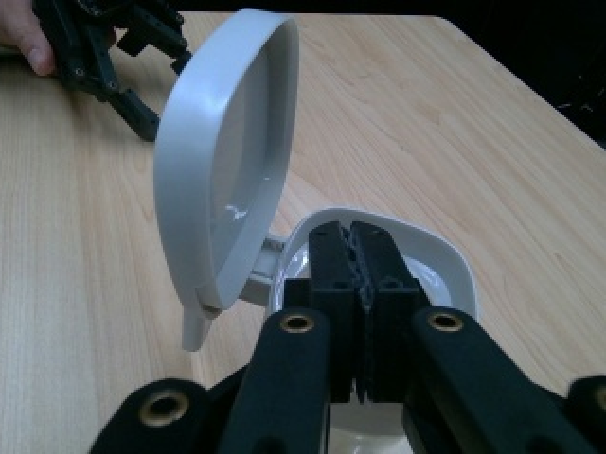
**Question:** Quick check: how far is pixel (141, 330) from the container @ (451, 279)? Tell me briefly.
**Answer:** Best guess: 16.9 cm.

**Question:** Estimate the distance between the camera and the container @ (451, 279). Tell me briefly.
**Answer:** The container @ (451, 279) sits about 16.1 cm away.

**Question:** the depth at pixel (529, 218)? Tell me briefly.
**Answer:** Roughly 34.9 cm from the viewpoint.

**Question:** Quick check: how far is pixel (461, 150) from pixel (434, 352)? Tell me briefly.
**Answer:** Roughly 37.6 cm.

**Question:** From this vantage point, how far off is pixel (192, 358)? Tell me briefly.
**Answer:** I'd estimate 22.6 cm.

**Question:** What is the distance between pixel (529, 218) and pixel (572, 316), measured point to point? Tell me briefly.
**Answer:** approx 9.5 cm

